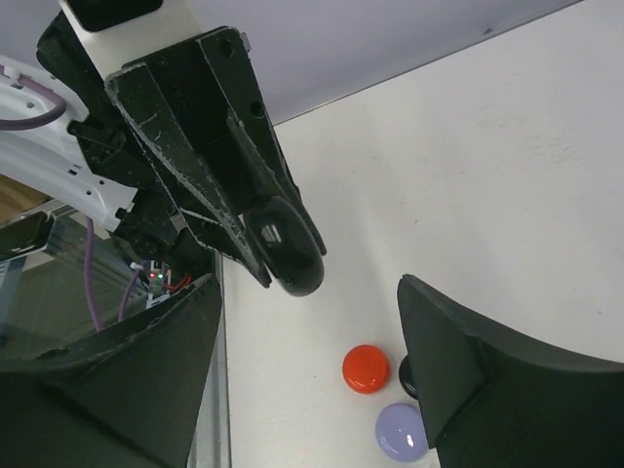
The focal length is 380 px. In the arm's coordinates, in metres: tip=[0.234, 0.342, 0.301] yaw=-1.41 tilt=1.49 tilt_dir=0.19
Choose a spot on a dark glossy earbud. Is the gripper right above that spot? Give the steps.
Dark glossy earbud: at (278, 229)
Spot straight below the gripper: (402, 406)
Gap right in the picture ≈ -0.009 m
Gap up in the picture ≈ 0.018 m
Picture right, in the arm's axes = (cos(yaw), sin(yaw)) = (cos(-1.41), sin(-1.41)) = (0.160, -0.987)
Picture up, in the arm's axes = (-sin(yaw), cos(yaw)) = (0.987, 0.160)
Move = gap right × picture right + gap up × picture up = -0.009 × (0.160, -0.987) + 0.018 × (0.987, 0.160) = (0.016, 0.012) m
Target = tip + move = (0.234, 0.342) + (0.016, 0.012) = (0.250, 0.354) m
Distance to move = √(0.016² + 0.012²) = 0.02000 m
Lined up (within 0.02 m)? 0.02000 ≥ 0.02, so no
